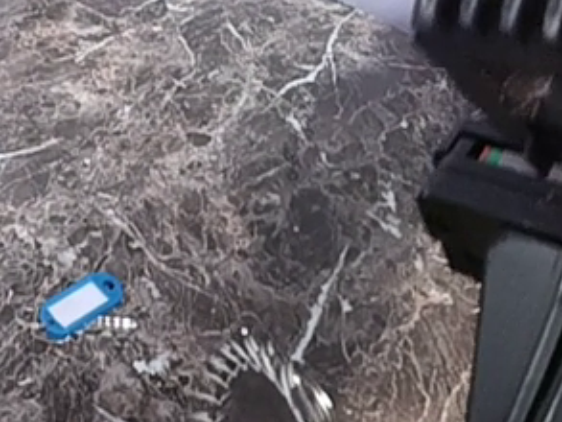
Calculate the distance from pixel (279, 353) to pixel (41, 81). Answer in millimetres. -> 260 millimeters.
Does pixel (338, 234) lie beyond 800 millimeters of the camera? -> Nope.
Depth check: which is nearer the camera, pixel (41, 81) or pixel (532, 330)? -> Pixel (532, 330).
Pixel (338, 234) is how far from pixel (538, 213), in millimetres? -> 278 millimeters.
